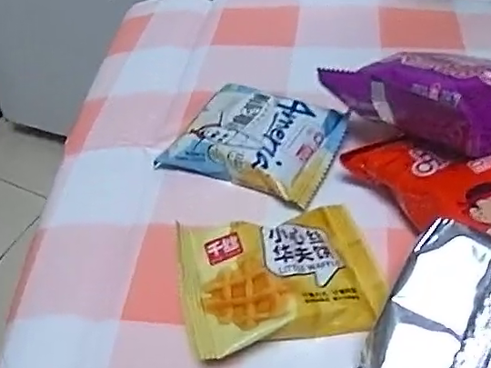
### check: width of the pale blue packet at (249, 137) < 4 cm?
no

### Estimate the physical length of the yellow packet at (305, 277) from the picture. A rough figure will do. Tell me briefly.
It's about 8 cm long.

### Work out how far the pale blue packet at (249, 137) is from the camera's viewpoint. A rough figure will do. Tell me briefly.
Approximately 32 cm.

### Tell me how far into the scene the purple bag sits, measured from the camera. A rough figure will do. Tell me briefly.
I'd say 26 cm.

